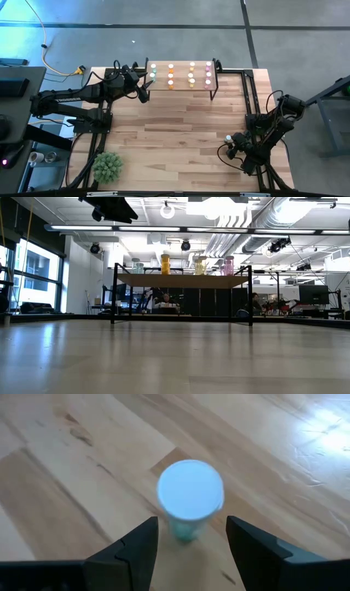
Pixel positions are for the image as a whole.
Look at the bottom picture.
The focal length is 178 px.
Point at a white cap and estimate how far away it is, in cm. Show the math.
Pixel: (190, 497)
Edge pixels: (157, 490), (222, 490)
Apparent size = 222 − 157 = 65 px
Actual size ≈ 2.6 cm
Distance from the camera = focal length × actual size / apparent size = 178 × 2.6 / 65 = 7.1 cm
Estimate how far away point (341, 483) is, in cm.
14.1
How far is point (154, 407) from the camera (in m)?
0.17
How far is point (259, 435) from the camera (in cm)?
16.0
